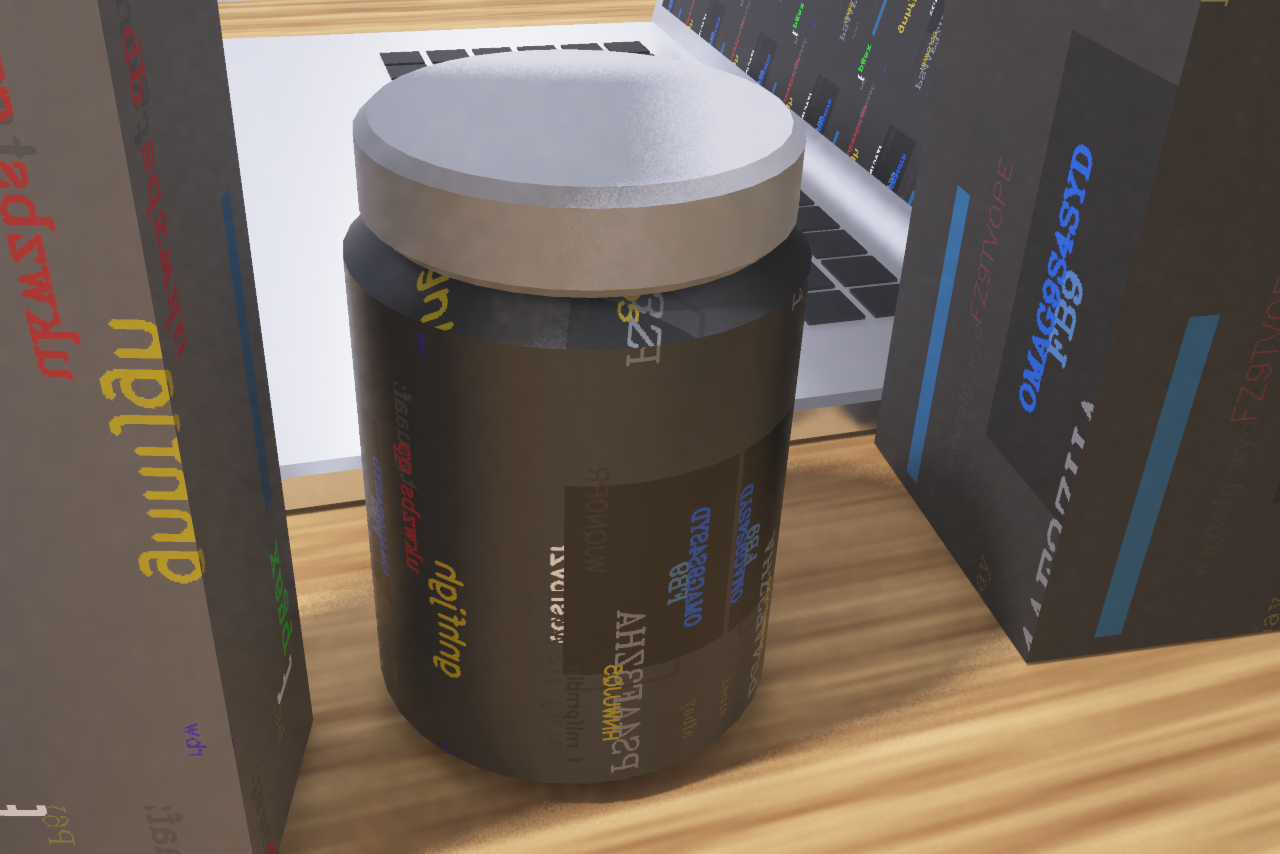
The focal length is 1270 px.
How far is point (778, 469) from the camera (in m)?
0.196
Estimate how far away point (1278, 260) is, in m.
0.202
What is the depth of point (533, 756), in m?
0.201
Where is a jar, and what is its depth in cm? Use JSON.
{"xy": [574, 399], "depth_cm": 16.6}
